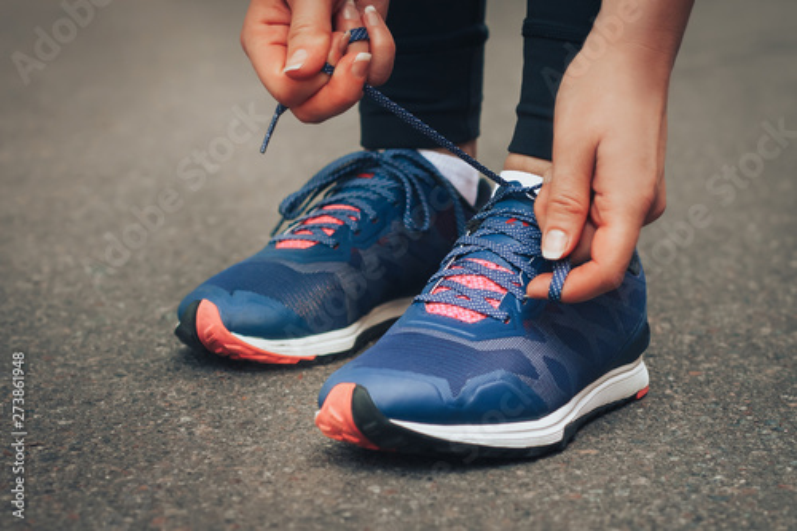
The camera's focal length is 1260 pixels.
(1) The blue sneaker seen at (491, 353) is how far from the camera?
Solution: Roughly 0.787 meters from the viewpoint.
